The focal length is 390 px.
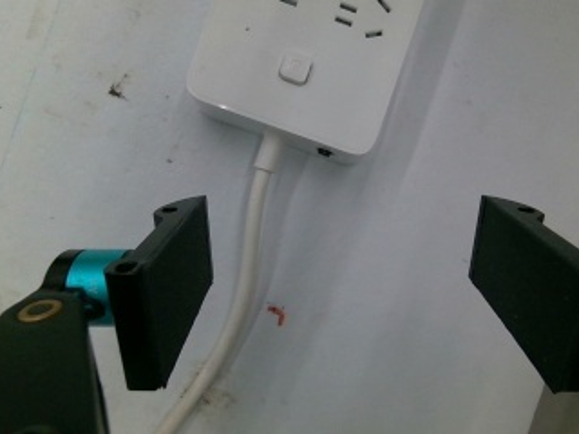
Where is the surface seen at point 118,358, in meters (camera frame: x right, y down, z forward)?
(-0.085, 0.071, 0.199)

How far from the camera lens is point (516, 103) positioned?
0.648 ft

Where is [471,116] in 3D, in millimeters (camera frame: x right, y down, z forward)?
(94, -52, 197)

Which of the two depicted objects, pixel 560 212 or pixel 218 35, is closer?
pixel 218 35

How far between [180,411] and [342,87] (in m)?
0.17

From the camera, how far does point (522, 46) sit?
19.7 cm

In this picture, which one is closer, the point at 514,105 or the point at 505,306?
the point at 505,306

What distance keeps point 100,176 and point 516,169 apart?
0.21 metres

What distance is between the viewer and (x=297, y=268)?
198 mm

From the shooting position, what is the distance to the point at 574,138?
0.20m

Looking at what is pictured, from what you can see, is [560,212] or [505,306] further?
[560,212]

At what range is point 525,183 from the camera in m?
0.20

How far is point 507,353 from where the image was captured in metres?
0.20

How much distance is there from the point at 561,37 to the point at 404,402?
0.679ft

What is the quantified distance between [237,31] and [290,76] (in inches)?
1.17

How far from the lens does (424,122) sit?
7.77 inches

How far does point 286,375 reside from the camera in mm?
199

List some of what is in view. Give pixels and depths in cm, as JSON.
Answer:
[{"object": "switch", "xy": [297, 69], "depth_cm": 16.7}]
